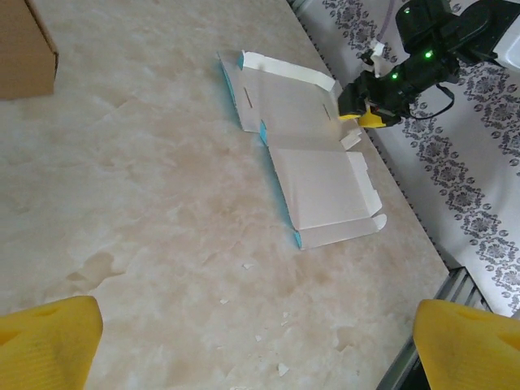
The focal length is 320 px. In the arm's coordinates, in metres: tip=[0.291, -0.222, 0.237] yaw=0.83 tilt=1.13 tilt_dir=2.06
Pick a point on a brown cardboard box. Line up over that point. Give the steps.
Brown cardboard box: at (28, 48)
Going straight down, the gripper lands at: (92, 364)
Error right in the picture ≈ -0.126 m
Error up in the picture ≈ 0.229 m
Picture right, in the arm's axes = (cos(yaw), sin(yaw)) = (cos(0.83), sin(0.83)) = (0.675, 0.738)
Picture up, in the arm's axes = (-sin(yaw), cos(yaw)) = (-0.738, 0.675)
Move = error right × picture right + error up × picture up = -0.126 × (0.675, 0.738) + 0.229 × (-0.738, 0.675) = (-0.254, 0.062) m
Goal = tip + move = (0.291, -0.222) + (-0.254, 0.062) = (0.037, -0.160) m
Distance to move = √((-0.254)² + 0.062²) = 0.261 m
Lined up to begin with (within 0.02 m)? 0.261 ≥ 0.02, so no
